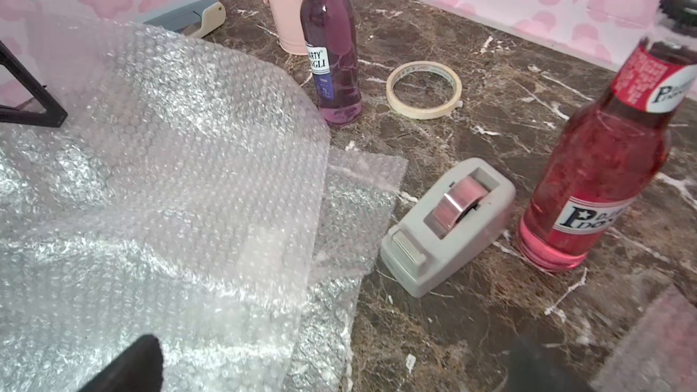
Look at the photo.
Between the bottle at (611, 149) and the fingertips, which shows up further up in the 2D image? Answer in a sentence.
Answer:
In the 2D image, the bottle at (611, 149) appears further up.
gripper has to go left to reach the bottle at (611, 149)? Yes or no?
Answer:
No
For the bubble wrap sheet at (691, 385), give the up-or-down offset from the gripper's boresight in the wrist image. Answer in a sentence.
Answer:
The gripper's vertical error to the bubble wrap sheet at (691, 385), expressed in its own frame, is 15 centimeters down.
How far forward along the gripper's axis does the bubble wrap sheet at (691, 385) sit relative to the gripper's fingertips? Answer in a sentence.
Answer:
Moving straight along its axis, the tool tip reaches the level of the bubble wrap sheet at (691, 385) after 8 centimeters.
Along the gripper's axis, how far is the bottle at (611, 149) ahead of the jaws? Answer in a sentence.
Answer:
Looking down the gripper's axis, the fingertips are behind the bottle at (611, 149) by 12 centimeters.
